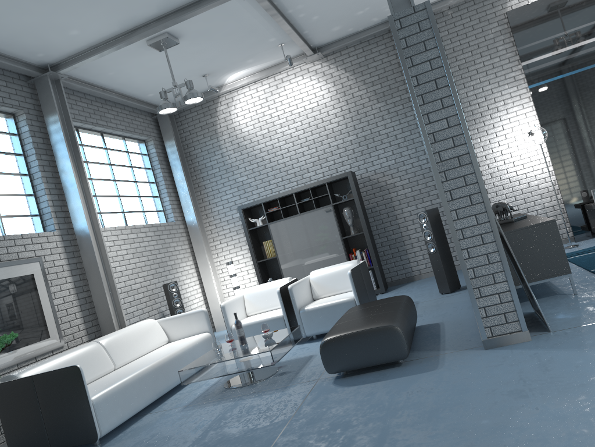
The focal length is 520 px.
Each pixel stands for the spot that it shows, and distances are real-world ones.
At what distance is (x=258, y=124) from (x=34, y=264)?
4.43m

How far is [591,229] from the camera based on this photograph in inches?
289

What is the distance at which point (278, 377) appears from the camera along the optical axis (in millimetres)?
4553

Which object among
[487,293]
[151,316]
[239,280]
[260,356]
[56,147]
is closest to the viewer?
[487,293]

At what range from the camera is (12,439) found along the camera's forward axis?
13.6 feet

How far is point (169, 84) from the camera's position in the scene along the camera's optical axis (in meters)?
8.03

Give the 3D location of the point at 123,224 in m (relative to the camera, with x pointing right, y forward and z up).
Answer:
(-2.60, 7.69, -0.02)

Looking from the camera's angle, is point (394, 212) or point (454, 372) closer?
point (454, 372)

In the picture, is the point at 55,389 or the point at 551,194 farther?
the point at 551,194

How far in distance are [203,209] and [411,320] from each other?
5591 mm

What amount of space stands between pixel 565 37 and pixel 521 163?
1.85 m

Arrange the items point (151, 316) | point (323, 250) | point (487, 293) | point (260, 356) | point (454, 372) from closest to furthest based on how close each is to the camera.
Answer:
point (454, 372) < point (487, 293) < point (260, 356) < point (151, 316) < point (323, 250)

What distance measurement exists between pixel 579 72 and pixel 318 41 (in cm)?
379

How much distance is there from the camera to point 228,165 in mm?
8989

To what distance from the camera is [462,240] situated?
368 cm

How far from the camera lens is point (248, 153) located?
888 cm

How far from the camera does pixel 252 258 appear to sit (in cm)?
830

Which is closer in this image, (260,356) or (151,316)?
(260,356)

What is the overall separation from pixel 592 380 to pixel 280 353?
8.10 feet

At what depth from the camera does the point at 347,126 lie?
8.39 metres

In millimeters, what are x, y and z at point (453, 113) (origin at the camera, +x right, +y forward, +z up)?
(1108, 3661, 782)

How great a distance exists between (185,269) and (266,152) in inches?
94.6

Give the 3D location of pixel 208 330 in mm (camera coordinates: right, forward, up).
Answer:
(-1046, 6042, -1250)
